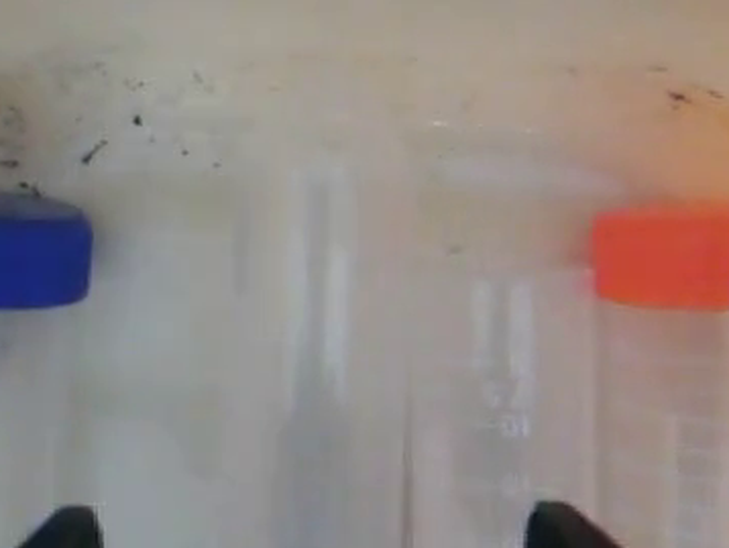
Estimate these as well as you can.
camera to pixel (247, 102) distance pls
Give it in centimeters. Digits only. 15.9
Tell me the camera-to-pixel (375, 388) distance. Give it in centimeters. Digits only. 16.2
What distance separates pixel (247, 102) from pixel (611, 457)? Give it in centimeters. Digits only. 8.1
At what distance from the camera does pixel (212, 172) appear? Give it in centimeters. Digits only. 16.0
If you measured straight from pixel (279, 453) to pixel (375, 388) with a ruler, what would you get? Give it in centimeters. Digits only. 1.9
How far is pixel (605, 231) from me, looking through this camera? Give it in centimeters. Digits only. 15.7
